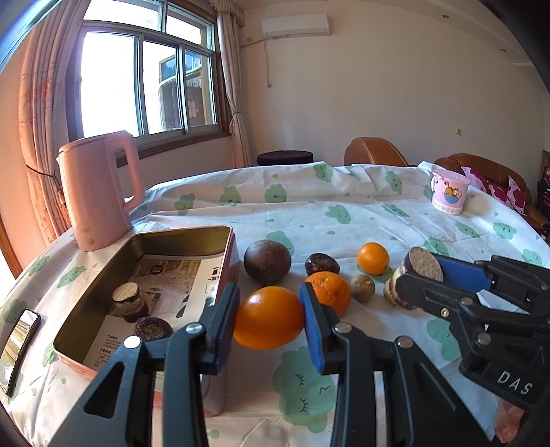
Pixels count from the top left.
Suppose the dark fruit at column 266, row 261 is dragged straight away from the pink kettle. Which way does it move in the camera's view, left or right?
right
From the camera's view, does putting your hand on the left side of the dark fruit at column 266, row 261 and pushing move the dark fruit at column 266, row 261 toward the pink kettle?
no
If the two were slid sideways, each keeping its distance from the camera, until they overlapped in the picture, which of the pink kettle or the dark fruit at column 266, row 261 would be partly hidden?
the pink kettle
